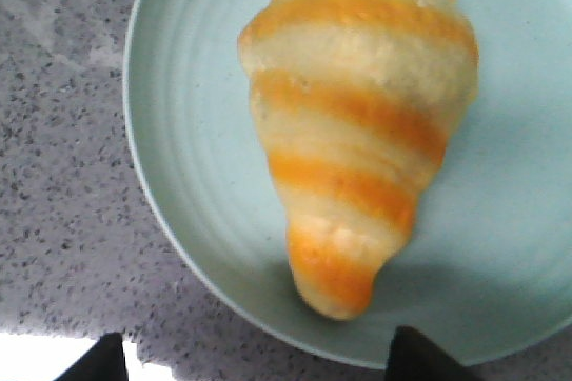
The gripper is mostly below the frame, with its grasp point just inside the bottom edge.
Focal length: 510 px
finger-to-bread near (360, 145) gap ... 8 cm
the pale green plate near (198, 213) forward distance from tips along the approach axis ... 9 cm
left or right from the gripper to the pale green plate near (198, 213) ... Left
